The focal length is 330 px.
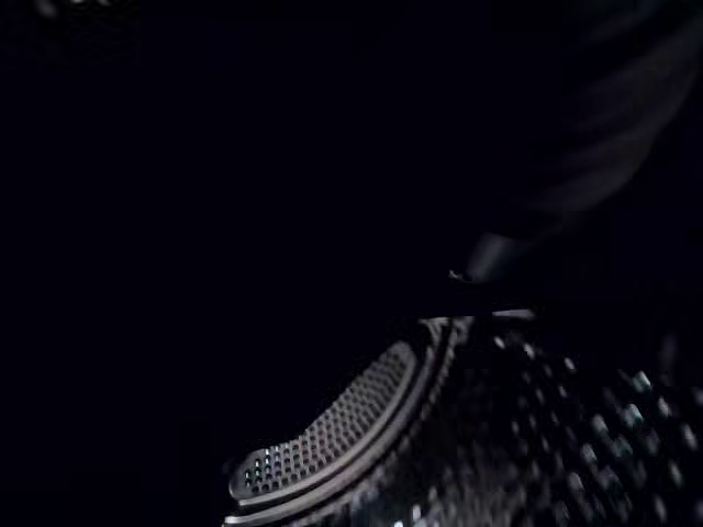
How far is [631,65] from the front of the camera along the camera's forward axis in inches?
2.13

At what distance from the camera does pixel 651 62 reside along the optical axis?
54 millimetres

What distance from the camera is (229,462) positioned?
6.9 cm

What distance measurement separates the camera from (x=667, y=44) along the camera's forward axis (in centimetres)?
5.3

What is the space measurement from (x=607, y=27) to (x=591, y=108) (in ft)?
0.038

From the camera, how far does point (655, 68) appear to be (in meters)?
0.055

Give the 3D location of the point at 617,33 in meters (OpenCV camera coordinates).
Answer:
(0.039, -0.036, 0.050)

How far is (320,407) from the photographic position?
0.076 metres

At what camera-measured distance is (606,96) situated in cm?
5.6

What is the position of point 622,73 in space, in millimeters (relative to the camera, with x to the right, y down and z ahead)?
(43, -33, 55)

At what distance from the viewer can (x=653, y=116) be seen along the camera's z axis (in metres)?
0.057

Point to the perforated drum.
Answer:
(538, 462)
